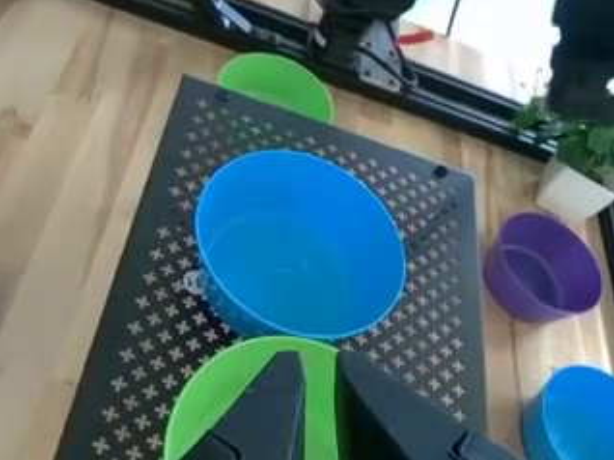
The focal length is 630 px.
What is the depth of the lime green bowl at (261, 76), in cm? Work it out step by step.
Real span ≈ 11.0 cm
Edge pixels: (228, 64), (331, 99)
Span in the image = sqrt((331 - 228)^2 + (99 - 64)^2) = 109 px
Distance = focal length * real span / span in the image = 630 * 11.0 / 109 = 63.6 cm
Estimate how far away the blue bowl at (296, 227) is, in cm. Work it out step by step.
Real span ≈ 11.3 cm
Edge pixels: (199, 246), (402, 246)
Span in the image = 402 - 199 = 203 px
Distance = focal length * real span / span in the image = 630 * 11.3 / 203 = 35.1 cm
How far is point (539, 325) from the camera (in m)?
0.633
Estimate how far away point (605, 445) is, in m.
0.563
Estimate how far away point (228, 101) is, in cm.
43.6
